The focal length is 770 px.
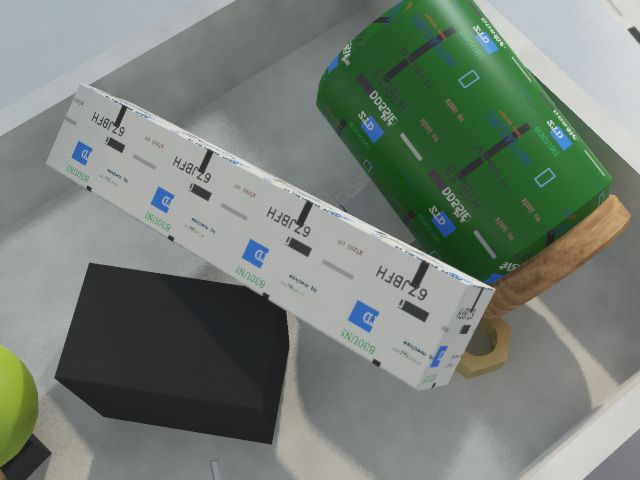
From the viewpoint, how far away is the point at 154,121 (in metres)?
0.336

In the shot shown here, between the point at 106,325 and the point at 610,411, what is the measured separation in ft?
0.705

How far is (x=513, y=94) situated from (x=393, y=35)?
5.7 cm

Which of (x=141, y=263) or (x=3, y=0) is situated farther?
(x=3, y=0)

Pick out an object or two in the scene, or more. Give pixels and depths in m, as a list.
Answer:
- box (177, 353): 0.319 m

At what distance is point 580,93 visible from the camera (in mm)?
387

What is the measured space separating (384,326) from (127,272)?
0.399ft

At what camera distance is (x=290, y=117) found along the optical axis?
1.524 ft

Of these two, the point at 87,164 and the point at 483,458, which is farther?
the point at 483,458

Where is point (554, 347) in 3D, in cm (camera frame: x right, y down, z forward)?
(12.4, 5.7, 40.7)

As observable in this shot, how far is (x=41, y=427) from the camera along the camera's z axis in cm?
38.8

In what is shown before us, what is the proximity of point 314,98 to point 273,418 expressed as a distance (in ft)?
0.657

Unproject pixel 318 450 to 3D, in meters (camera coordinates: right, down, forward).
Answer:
(-0.001, 0.105, 0.385)

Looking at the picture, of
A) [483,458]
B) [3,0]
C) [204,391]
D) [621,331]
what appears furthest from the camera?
[3,0]

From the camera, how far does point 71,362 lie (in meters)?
0.317

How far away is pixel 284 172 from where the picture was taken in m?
0.449

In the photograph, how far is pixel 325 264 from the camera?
292mm

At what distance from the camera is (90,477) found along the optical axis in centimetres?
37.8
